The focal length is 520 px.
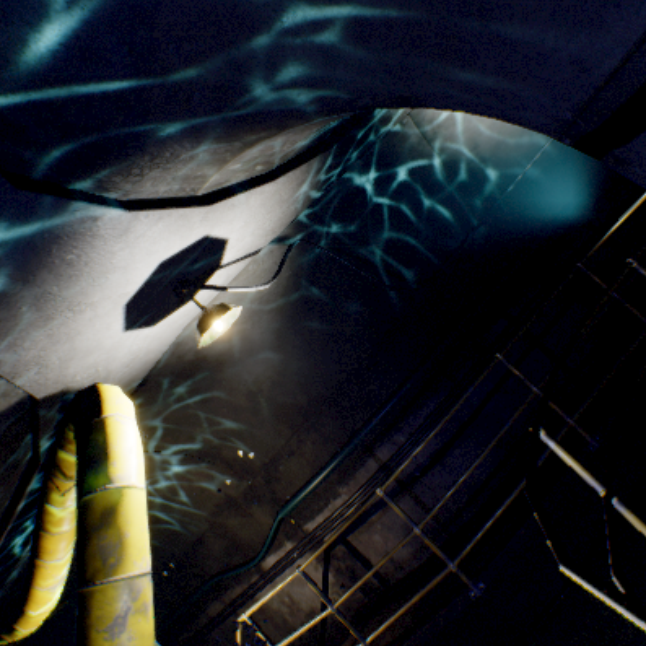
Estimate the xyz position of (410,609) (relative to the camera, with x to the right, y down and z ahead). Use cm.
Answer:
(98, 312, 621)

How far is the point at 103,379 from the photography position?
473 centimetres

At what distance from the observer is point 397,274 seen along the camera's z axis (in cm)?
690

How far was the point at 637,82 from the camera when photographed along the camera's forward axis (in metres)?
1.64

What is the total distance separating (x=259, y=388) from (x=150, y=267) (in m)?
3.32

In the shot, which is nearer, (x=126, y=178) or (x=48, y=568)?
(x=126, y=178)

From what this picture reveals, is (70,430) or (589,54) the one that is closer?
(589,54)

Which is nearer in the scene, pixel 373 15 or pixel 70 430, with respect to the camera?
pixel 373 15

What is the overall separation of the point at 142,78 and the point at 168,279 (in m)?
2.23

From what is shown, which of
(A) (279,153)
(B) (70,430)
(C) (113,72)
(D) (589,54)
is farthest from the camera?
(B) (70,430)

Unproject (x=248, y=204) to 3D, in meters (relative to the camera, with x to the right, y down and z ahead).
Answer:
(-0.61, -0.98, 4.18)

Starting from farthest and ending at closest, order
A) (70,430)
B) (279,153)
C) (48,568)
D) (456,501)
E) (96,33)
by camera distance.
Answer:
(456,501), (48,568), (70,430), (279,153), (96,33)

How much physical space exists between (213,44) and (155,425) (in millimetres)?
5643

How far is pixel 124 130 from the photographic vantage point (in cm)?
237

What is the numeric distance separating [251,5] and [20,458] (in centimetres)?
462

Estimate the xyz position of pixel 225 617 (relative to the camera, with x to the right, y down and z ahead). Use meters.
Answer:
(-1.59, 4.74, 9.22)

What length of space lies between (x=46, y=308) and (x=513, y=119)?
276 centimetres

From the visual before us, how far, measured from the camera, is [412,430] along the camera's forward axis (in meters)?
6.83

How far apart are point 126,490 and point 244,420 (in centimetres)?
357

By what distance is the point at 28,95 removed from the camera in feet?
6.25

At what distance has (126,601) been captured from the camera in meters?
3.24

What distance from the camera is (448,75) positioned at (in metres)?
2.02

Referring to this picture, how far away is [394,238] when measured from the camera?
6757 mm
